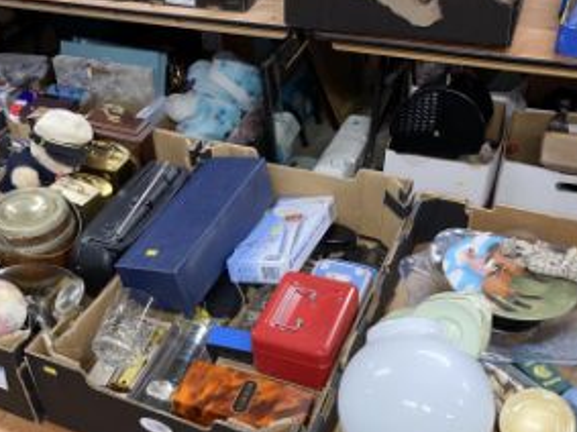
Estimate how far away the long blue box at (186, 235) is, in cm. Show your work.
Edges: (260, 157), (153, 303)
Actual size ≈ 31.6 cm
Size in the image = √((260 − 153)² + (303 − 157)²) = 181 px
Focal length ≈ 700 px
Depth = focal length × actual size ÷ size in the image = 700 × 31.6 ÷ 181 = 122.2 cm
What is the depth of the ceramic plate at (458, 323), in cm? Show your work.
Edges: (416, 304), (484, 352)
Actual size ≈ 12.4 cm
Size in the image = √((484 − 416)² + (352 − 304)²) = 83 px
Depth = focal length × actual size ÷ size in the image = 700 × 12.4 ÷ 83 = 104.6 cm
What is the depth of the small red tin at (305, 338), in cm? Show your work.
Edges: (324, 277), (278, 378)
Actual size ≈ 16.4 cm
Size in the image = √((324 − 278)² + (378 − 277)²) = 111 px
Depth = focal length × actual size ÷ size in the image = 700 × 16.4 ÷ 111 = 103.4 cm
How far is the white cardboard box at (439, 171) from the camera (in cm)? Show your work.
Edges: (384, 152), (500, 152)
Actual size ≈ 29.7 cm
Size in the image = 500 − 384 = 116 px
Depth = focal length × actual size ÷ size in the image = 700 × 29.7 ÷ 116 = 179.2 cm
